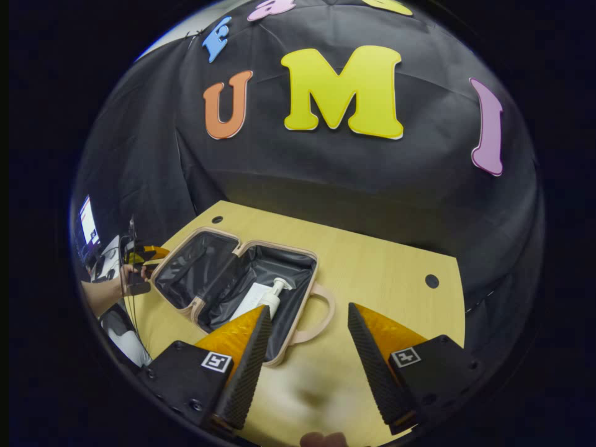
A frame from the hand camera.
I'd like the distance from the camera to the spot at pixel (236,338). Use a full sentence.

Seen from the camera, the spot at pixel (236,338) lies at a depth of 0.097m.

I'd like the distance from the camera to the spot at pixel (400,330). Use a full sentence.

Seen from the camera, the spot at pixel (400,330) lies at a depth of 0.094m.

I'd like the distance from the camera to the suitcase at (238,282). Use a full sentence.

Seen from the camera, the suitcase at (238,282) lies at a depth of 0.482m.

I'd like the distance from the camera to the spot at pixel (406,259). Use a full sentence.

Seen from the camera, the spot at pixel (406,259) lies at a depth of 0.575m.

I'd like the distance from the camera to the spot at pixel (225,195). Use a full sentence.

Seen from the camera, the spot at pixel (225,195) lies at a depth of 0.760m.

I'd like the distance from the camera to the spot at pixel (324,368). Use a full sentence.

Seen from the camera, the spot at pixel (324,368) lies at a depth of 0.318m.

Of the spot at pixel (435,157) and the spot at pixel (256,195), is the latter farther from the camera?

Yep

